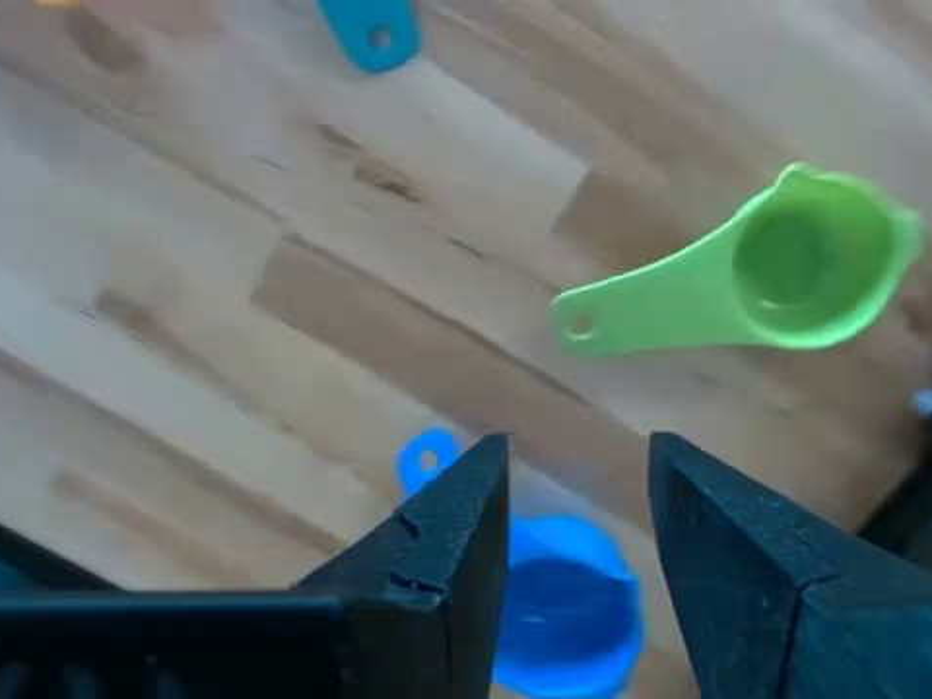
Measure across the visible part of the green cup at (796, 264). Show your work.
Actual size ≈ 11.0 cm
Opposite edges: (643, 350), (902, 206)
Size in pixels = √((902 - 643)² + (350 - 206)²) = 296 px
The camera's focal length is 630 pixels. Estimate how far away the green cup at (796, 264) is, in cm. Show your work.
Depth = focal length × actual size / size in pixels = 630 × 11.0 / 296 = 23.4 cm
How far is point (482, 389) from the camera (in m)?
0.297
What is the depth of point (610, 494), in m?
0.309
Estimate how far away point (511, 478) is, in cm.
30.9
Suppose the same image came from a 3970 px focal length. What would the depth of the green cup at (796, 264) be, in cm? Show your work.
Depth = focal length × actual size / size in pixels = 3970 × 11.0 / 296 = 147.5 cm
